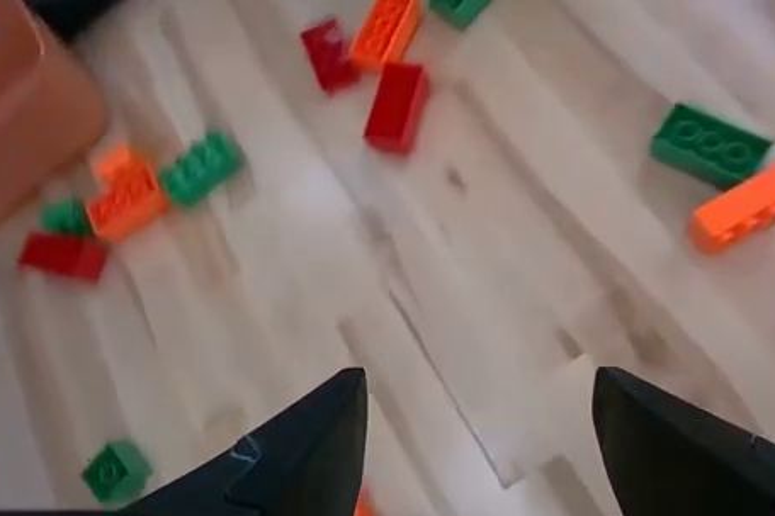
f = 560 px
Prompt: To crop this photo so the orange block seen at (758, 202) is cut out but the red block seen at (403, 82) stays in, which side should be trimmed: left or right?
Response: right

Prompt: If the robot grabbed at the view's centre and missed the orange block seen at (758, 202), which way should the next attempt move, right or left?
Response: right

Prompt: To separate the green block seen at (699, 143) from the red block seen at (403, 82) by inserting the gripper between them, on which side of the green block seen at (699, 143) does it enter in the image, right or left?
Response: left

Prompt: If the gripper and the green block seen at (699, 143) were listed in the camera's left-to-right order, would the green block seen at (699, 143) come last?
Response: yes

